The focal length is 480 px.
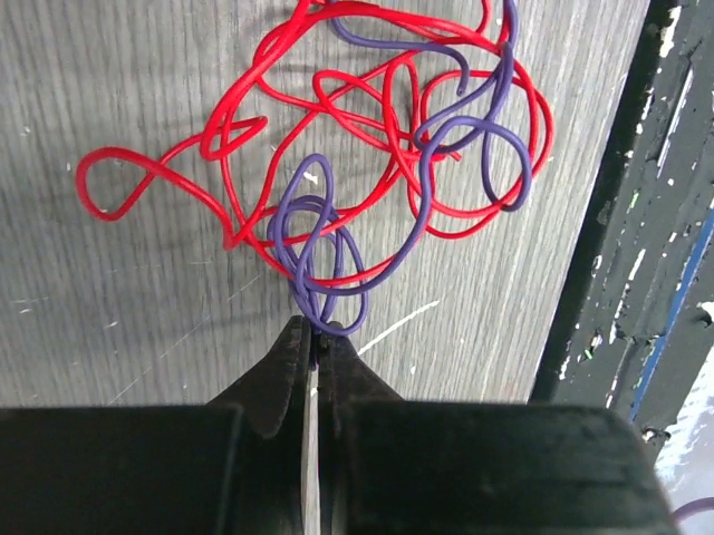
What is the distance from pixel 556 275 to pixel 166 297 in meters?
0.153

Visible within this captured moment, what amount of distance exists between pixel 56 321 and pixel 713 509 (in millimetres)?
473

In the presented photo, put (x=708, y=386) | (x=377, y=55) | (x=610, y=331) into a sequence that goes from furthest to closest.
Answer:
(x=708, y=386) > (x=610, y=331) > (x=377, y=55)

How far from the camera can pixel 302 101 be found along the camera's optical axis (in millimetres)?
129

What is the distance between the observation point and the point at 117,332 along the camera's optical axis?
137mm

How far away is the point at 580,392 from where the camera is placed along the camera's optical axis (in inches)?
9.88

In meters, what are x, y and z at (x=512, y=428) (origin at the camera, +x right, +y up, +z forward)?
(0.011, -0.011, 0.034)

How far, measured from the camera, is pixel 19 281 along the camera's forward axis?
120 millimetres

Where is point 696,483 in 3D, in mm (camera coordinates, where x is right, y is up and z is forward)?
(241, -154, 359)

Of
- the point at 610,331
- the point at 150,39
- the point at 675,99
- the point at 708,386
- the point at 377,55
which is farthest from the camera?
the point at 708,386

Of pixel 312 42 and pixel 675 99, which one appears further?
pixel 675 99

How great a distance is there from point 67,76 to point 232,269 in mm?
65

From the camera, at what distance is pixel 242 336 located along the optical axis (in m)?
0.155

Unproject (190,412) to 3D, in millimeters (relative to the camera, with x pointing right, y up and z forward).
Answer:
(-12, -10, 33)

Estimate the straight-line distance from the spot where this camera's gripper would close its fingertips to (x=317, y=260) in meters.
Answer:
0.022

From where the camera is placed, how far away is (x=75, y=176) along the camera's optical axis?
0.115m

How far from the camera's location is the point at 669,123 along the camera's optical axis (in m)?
0.192

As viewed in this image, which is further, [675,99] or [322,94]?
[675,99]

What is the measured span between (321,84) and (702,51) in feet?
0.476

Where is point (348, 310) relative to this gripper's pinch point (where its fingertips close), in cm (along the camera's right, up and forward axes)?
(1.1, 0.4, 1.9)

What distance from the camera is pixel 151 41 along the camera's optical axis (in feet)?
0.360

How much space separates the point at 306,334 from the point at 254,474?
3.22 inches

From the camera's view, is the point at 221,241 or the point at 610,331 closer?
the point at 221,241

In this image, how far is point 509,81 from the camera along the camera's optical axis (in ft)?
0.417

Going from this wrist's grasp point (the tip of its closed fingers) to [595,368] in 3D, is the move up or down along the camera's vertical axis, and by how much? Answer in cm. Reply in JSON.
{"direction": "down", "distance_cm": 3.1}

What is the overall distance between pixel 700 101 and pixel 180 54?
190 mm

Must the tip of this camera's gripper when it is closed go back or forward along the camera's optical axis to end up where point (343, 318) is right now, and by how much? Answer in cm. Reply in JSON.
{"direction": "forward", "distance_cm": 1.9}
